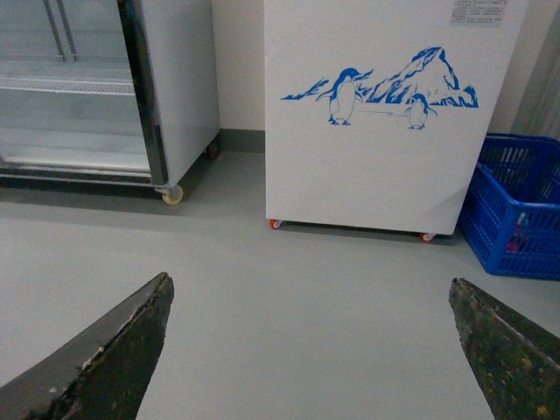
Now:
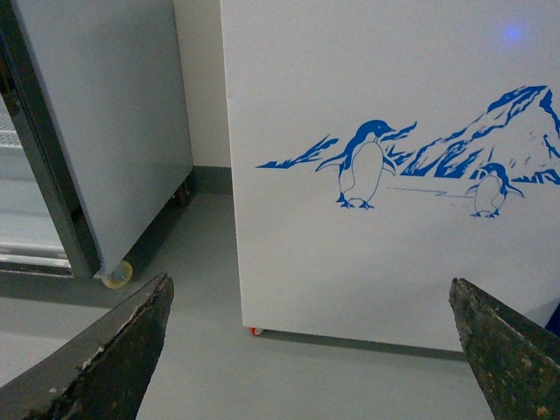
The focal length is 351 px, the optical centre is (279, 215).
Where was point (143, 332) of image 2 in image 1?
on the gripper
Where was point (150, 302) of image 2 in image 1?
on the gripper
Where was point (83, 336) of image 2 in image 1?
on the gripper
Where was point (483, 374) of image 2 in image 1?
on the gripper
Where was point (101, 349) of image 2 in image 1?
on the gripper
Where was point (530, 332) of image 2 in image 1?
on the gripper
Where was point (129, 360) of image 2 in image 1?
on the gripper
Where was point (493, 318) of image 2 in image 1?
on the gripper
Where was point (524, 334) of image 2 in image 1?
on the gripper
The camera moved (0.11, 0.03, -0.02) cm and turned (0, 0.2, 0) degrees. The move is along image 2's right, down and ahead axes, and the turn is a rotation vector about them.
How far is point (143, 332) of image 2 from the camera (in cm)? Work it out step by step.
In image 1: it moves with the camera, so can't triangulate
Estimated depth: about 8.2 cm
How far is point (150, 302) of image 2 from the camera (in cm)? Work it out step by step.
In image 1: it moves with the camera, so can't triangulate
Estimated depth: about 8.5 cm
